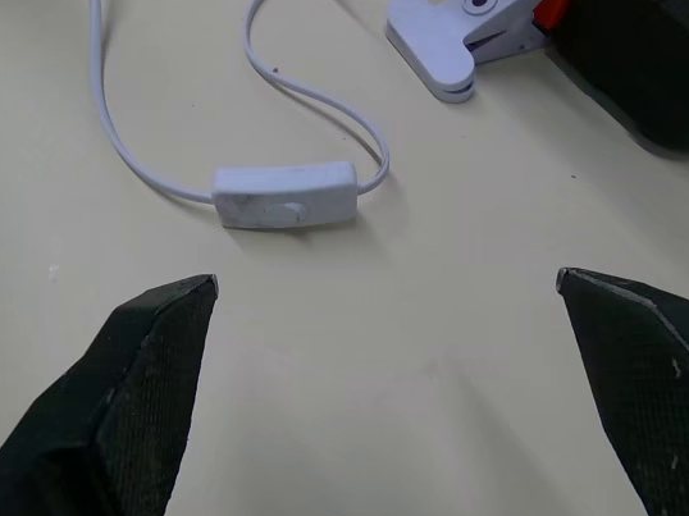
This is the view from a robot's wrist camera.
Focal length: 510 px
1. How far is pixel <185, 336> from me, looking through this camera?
0.085 metres.
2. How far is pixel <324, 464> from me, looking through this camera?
0.169 metres.
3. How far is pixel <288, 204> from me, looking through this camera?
0.203 metres.
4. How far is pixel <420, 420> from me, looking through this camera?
0.186 metres.
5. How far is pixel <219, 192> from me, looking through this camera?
0.197 metres.
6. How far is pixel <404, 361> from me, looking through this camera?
0.197 metres.
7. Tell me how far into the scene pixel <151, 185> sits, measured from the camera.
0.220 metres.
